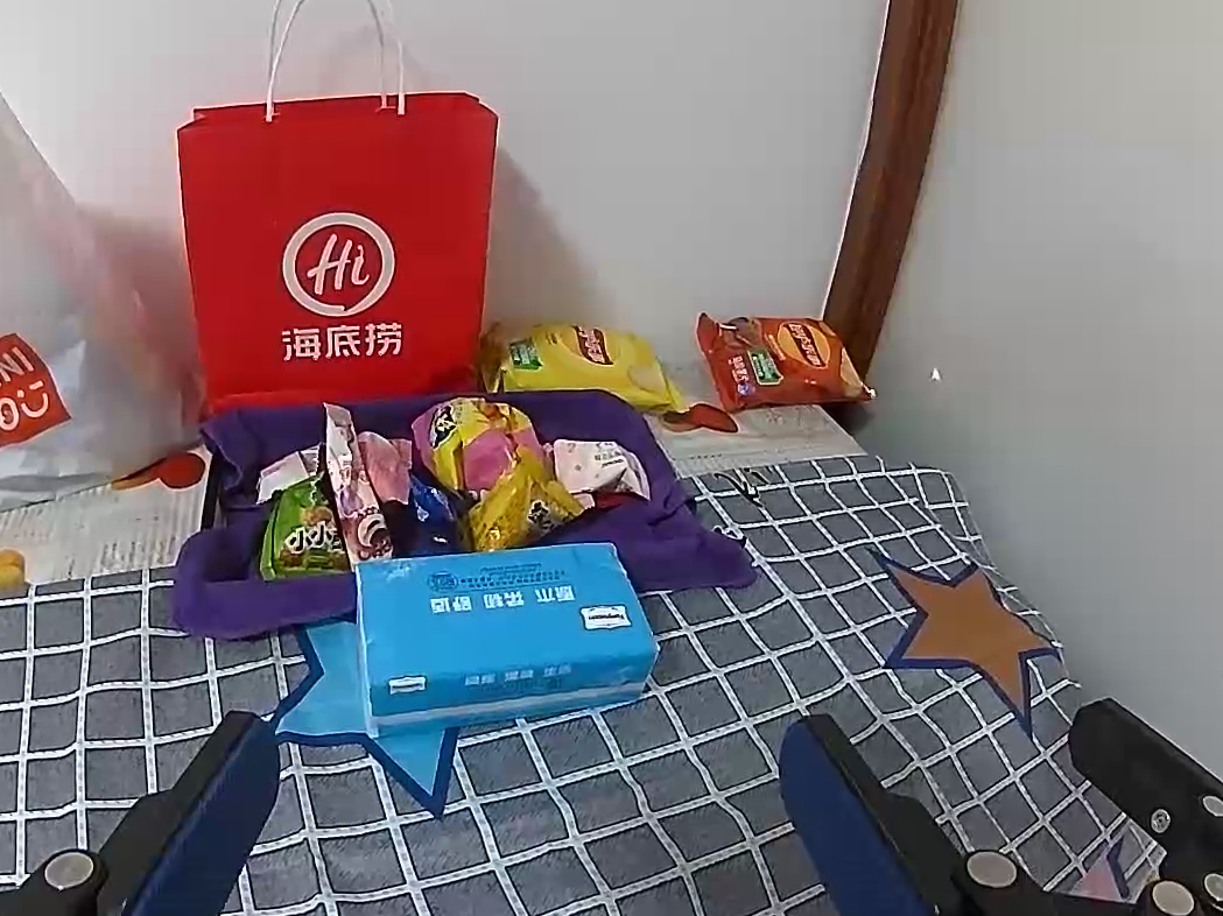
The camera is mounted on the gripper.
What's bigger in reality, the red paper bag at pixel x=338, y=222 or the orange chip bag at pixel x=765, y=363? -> the red paper bag
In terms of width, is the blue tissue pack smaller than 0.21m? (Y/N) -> Y
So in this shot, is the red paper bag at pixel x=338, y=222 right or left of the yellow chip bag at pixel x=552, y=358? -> left
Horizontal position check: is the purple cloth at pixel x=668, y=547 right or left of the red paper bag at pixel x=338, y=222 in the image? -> right
